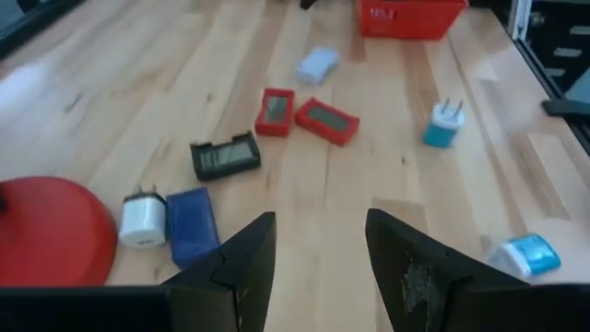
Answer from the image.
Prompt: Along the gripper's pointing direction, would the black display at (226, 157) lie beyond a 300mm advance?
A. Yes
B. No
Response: B.

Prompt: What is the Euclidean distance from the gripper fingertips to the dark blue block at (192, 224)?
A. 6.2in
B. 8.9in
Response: A.

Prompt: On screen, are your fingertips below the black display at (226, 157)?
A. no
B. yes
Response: B.

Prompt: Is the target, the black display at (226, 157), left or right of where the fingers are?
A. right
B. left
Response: B.

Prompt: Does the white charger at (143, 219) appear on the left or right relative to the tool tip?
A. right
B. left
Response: B.

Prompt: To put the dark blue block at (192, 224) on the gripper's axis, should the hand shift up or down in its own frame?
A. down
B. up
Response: A.

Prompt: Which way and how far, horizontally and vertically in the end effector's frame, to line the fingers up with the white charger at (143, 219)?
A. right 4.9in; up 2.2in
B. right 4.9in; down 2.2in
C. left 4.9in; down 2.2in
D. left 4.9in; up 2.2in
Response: C.

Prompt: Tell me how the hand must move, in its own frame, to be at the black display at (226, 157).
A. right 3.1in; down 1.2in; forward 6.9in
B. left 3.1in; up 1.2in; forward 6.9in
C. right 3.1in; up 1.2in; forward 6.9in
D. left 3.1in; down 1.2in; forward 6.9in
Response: D.

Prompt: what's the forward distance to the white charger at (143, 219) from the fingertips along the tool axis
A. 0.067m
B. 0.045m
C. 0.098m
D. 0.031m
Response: C.

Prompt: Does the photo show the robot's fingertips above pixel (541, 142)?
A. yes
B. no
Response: B.

